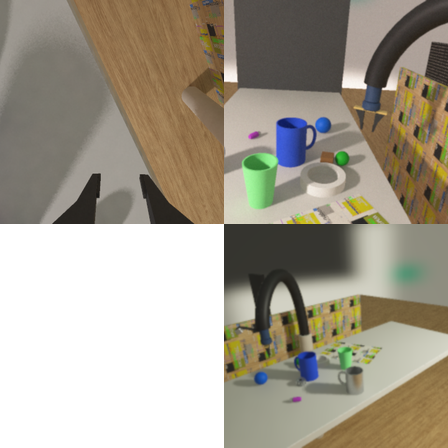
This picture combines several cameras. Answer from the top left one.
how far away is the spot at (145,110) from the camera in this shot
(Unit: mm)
roughly 1125 mm
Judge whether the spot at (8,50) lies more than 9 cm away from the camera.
yep
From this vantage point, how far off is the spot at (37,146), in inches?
roughly 9.0 in
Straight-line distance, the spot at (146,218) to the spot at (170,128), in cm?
roughly 93.7 cm
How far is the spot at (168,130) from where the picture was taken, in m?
roughly 1.163 m
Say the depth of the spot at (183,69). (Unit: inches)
roughly 41.3 in
